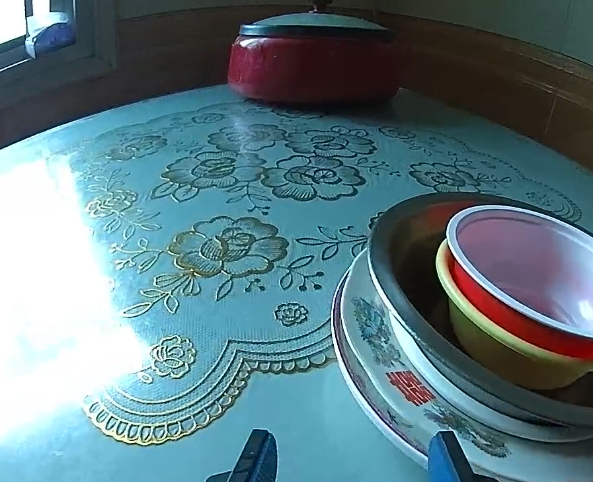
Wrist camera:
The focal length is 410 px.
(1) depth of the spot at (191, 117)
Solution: Roughly 24.8in.
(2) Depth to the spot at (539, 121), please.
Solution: Roughly 46.1in.
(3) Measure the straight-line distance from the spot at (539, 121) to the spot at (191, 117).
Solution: Roughly 44.8in.
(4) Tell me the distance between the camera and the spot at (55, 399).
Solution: Roughly 7.5in.
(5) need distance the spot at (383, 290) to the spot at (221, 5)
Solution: Roughly 57.2in.
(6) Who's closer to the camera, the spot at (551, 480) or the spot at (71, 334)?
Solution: The spot at (551, 480).
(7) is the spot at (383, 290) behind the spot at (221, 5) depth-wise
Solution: No.
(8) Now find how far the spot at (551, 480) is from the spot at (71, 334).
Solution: Roughly 11.0in.
